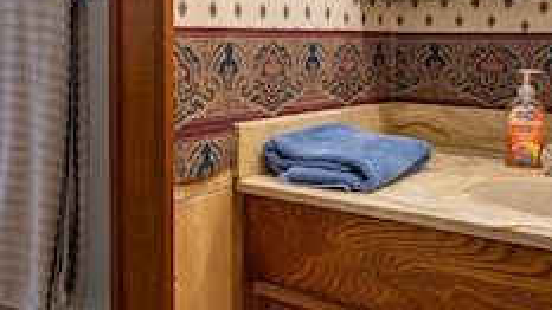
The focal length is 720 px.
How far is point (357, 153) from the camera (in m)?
1.193
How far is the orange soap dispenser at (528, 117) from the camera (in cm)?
132.5
